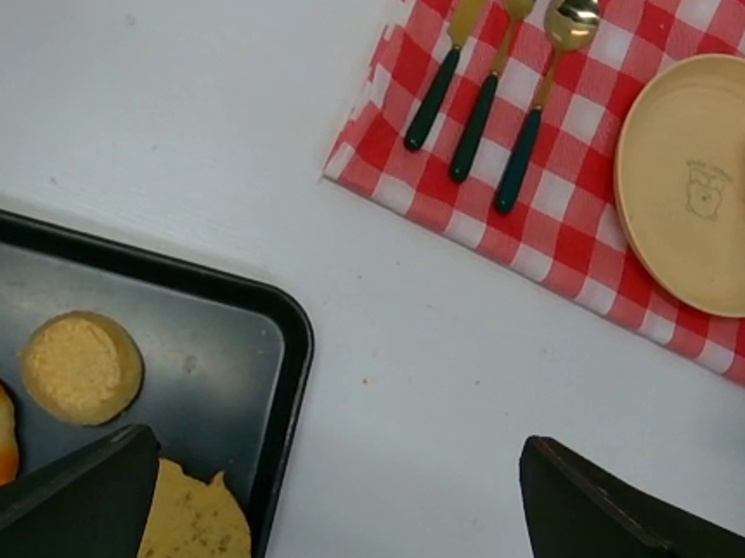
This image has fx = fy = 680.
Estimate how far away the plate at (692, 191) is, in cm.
51.1
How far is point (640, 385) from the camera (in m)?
0.513
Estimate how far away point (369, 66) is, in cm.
46.8
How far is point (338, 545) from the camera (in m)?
0.454
